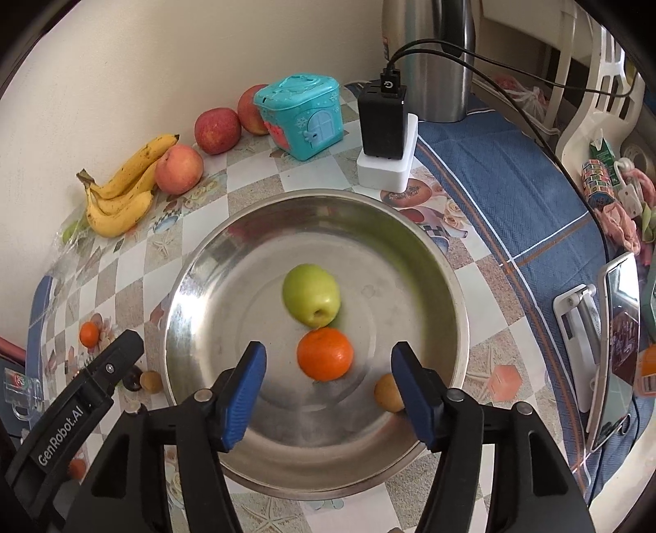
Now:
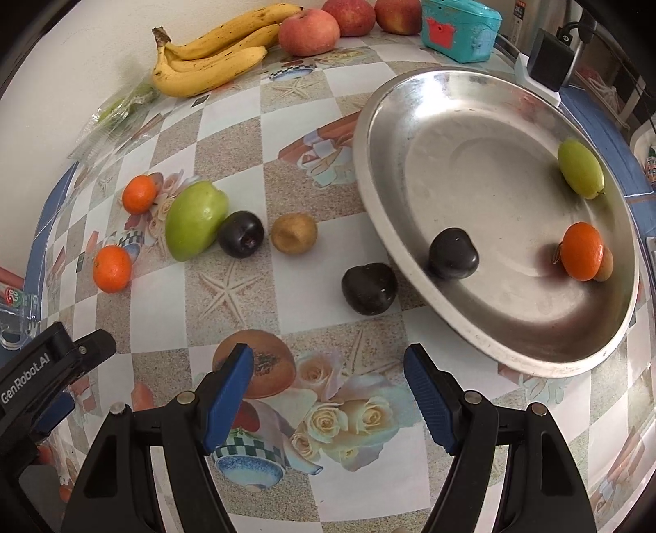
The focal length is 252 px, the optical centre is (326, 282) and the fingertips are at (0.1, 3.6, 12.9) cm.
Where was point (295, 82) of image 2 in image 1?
[165, 236]
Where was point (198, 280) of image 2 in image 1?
[123, 396]
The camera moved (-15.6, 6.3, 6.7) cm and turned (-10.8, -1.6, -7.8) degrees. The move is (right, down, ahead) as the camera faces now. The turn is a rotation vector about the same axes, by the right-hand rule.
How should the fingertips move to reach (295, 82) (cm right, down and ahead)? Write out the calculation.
In image 1: (165, 236)
Lens distortion: too large to triangulate
Depth ≈ 19.1 cm
Right of the camera ≈ -3.1 cm
Down from the camera ≈ -19.9 cm
From the fingertips = (right, down, depth) - fingertips = (-3.1, -19.9, 19.1) - (0.1, 3.6, 12.9) = (-3.2, -23.5, 6.2) cm
Would closing now pinch that exact spot? no
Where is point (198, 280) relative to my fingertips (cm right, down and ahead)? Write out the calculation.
In image 1: (123, 396)
Lens distortion: too large to triangulate
Depth ≈ 15.4 cm
Right of the camera ≈ -8.6 cm
Down from the camera ≈ -0.1 cm
From the fingertips = (right, down, depth) - fingertips = (-8.6, -0.1, 15.4) - (0.1, 3.6, 12.9) = (-8.7, -3.7, 2.5) cm
Would closing now pinch that exact spot? no
